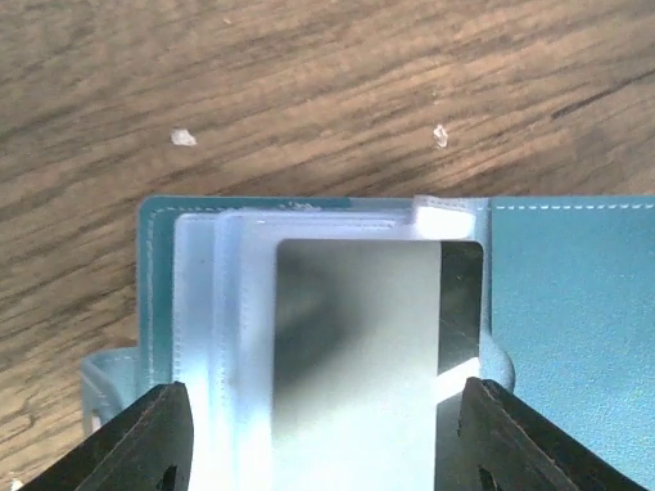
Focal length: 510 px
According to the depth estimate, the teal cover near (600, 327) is 5.4 in from the camera.
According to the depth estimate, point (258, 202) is 5.6 in from the camera.
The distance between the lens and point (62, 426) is 5.4 in.
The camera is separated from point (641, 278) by 5.3 in.
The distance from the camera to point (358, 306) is 4.9 in.
